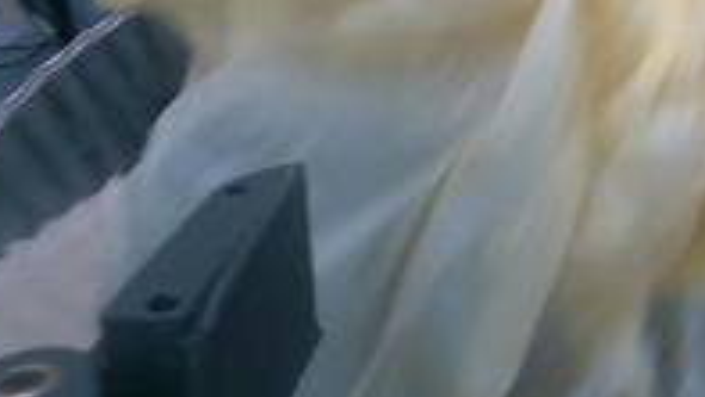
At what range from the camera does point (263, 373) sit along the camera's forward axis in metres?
0.086

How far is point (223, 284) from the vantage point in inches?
3.04

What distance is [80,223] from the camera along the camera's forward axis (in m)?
0.217

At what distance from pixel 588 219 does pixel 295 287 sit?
0.196 ft

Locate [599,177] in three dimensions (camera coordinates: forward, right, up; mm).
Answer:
(125, 41, 4)

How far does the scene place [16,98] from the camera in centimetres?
20.4

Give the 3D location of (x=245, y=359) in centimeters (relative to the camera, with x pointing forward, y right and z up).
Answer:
(8.1, -1.0, -1.6)

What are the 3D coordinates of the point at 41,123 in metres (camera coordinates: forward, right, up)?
(0.209, -0.077, 0.019)

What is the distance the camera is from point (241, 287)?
0.080 meters

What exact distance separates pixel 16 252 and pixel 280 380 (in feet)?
0.440

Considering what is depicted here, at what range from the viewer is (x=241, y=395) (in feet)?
0.262

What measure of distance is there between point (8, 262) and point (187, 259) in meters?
0.137

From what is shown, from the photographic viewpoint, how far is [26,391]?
0.069 meters

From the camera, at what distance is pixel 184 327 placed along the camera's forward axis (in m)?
0.071

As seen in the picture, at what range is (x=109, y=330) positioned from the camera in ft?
0.237
